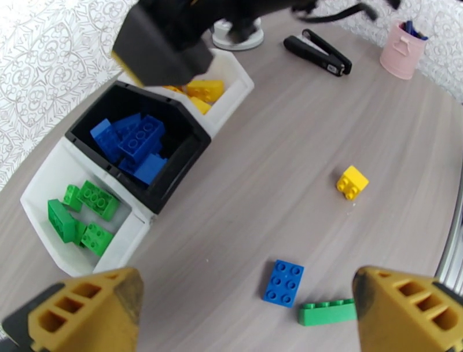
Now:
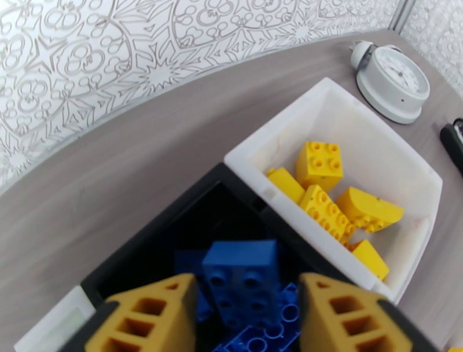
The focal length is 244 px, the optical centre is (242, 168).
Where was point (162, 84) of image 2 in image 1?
[104, 81]
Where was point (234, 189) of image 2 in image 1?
[120, 85]
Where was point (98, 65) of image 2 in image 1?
[69, 77]
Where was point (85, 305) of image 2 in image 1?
[67, 142]
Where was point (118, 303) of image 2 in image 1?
on the gripper
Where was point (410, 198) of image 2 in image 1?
[225, 73]
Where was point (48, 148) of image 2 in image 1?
[46, 133]
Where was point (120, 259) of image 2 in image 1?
[81, 118]
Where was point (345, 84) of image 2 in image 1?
hidden
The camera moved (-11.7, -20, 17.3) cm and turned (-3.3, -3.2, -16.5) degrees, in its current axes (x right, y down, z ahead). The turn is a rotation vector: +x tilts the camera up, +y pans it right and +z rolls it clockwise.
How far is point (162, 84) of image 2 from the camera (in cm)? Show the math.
Match in image 1: (104, 81)
Lens distortion: too large to triangulate
Estimated depth ≈ 30.0 cm
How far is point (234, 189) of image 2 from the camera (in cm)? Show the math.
Match in image 1: (120, 85)
Lens distortion: too large to triangulate
Estimated depth ≈ 14.0 cm
